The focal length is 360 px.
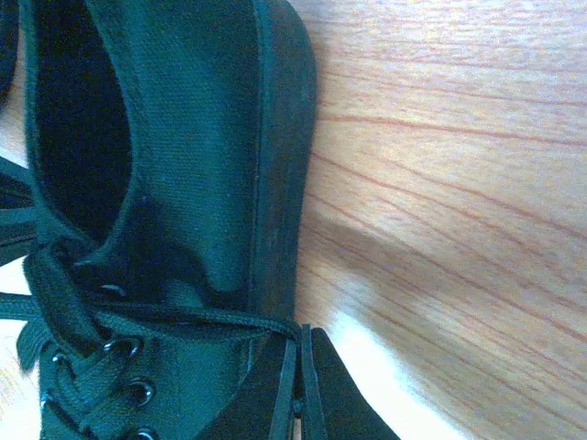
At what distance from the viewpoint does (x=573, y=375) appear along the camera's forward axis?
83 millimetres

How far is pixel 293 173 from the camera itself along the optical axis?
0.11 metres

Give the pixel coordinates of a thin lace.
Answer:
(197, 318)

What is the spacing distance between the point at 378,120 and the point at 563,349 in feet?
0.25

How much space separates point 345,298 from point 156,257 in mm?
58

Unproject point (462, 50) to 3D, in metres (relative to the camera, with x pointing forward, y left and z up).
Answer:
(0.097, -0.046, 0.046)

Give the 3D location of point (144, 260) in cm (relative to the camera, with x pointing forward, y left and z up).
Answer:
(9.9, 4.1, -1.2)

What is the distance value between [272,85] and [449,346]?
85mm

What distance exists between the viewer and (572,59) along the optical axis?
8.4cm

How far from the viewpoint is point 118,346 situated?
0.10 metres

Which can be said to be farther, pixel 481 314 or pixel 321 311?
pixel 321 311

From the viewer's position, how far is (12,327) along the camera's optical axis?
0.791 ft

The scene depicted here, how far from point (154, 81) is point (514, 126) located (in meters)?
0.09

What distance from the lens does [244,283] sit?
98mm

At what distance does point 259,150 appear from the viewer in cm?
9.5

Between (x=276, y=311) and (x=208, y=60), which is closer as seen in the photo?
(x=208, y=60)

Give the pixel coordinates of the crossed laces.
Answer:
(69,312)

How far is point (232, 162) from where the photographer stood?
91mm
